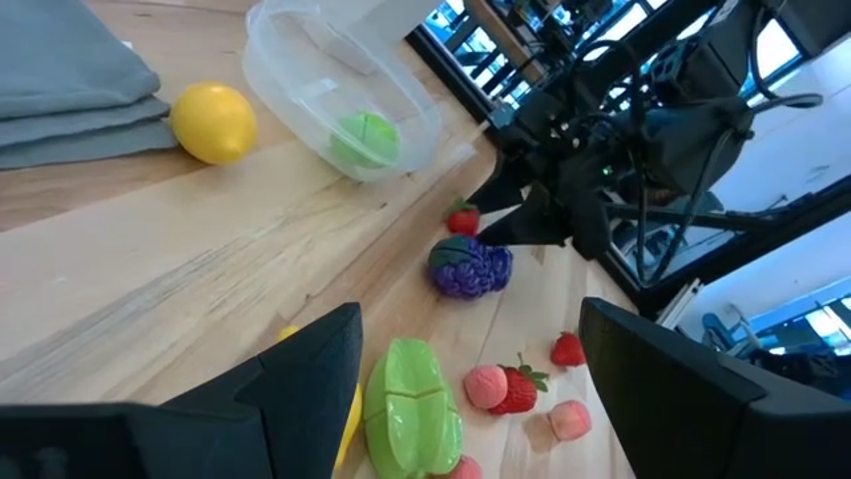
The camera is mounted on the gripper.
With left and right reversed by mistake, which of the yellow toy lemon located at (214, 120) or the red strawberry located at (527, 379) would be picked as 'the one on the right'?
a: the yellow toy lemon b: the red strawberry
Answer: a
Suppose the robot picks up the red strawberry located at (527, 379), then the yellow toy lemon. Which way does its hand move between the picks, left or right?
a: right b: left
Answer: b
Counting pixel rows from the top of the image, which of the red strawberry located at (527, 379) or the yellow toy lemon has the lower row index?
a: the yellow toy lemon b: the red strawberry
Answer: a
